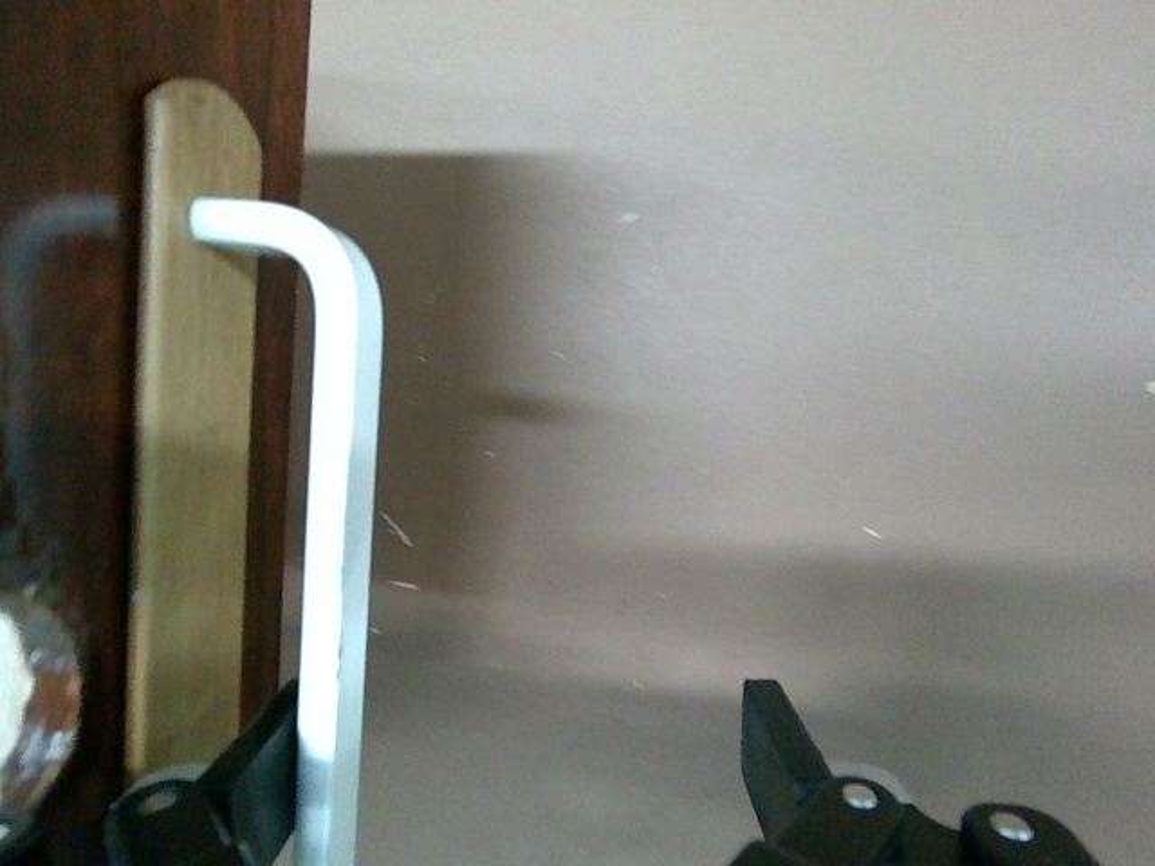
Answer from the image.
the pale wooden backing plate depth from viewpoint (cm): 12.5
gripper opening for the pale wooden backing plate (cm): 2.2
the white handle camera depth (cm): 11.9
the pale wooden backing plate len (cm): 12.4
